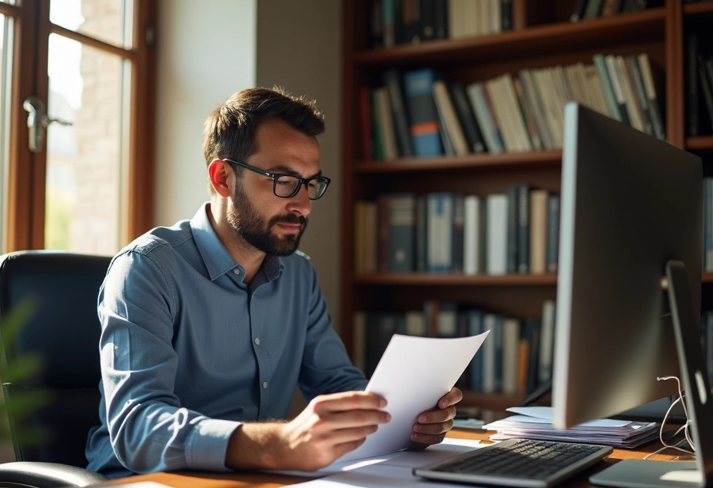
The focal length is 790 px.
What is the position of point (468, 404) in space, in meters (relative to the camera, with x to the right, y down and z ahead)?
(0.36, 0.52, 2.56)

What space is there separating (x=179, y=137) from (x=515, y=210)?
3.66 ft

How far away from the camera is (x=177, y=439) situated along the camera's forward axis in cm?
106

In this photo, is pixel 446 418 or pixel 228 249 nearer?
pixel 446 418

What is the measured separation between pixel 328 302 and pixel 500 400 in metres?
0.67

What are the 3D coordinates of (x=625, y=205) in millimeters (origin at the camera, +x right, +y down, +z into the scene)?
(304, -43, 895)

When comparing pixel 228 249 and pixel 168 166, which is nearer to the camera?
pixel 228 249

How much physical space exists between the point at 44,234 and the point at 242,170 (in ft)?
2.84

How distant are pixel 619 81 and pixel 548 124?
253mm

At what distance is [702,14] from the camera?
7.61 ft

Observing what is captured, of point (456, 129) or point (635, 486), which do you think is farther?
point (456, 129)

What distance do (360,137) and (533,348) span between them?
0.97 meters

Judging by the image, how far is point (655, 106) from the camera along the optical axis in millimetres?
2386

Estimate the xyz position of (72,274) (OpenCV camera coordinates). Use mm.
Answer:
(-512, 56, 1440)

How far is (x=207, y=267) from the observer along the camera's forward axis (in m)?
1.51

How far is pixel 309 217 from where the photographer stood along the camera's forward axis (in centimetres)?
264

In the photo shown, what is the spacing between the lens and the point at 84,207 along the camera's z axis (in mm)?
2375

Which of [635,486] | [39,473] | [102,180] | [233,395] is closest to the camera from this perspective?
[635,486]

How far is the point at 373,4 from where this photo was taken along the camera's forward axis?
290 cm

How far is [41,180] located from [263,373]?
3.38 feet

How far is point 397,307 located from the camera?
2991 mm

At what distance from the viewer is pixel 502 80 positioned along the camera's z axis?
2623 millimetres

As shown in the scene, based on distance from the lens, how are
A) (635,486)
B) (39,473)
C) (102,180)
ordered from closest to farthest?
1. (635,486)
2. (39,473)
3. (102,180)
